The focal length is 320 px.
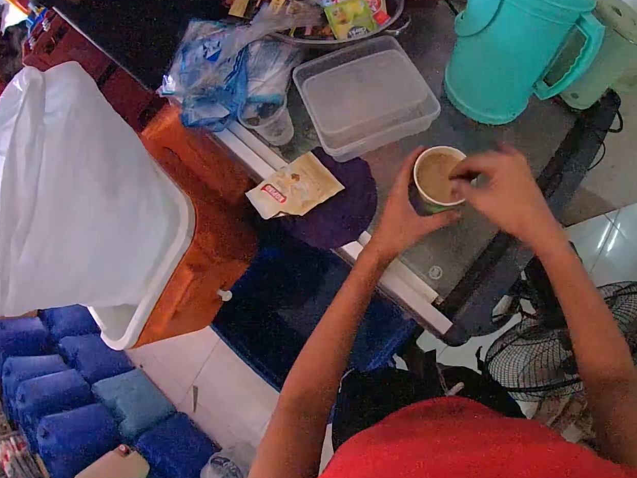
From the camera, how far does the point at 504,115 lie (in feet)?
1.438

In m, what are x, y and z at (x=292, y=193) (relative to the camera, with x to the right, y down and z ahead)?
(-0.039, -0.066, 0.463)

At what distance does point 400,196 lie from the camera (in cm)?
39.0

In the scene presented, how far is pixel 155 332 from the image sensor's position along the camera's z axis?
0.588m

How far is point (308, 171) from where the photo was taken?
0.477 meters

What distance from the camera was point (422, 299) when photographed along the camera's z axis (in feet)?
1.395

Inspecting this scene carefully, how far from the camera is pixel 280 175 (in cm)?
47.3

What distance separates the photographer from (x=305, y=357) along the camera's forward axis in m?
0.356

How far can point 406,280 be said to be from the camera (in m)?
0.439

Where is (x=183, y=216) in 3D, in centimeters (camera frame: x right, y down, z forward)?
(-24.6, -4.3, 53.4)

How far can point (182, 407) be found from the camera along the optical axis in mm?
1437

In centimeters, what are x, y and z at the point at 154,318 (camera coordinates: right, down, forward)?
(-33.5, 15.0, 55.8)
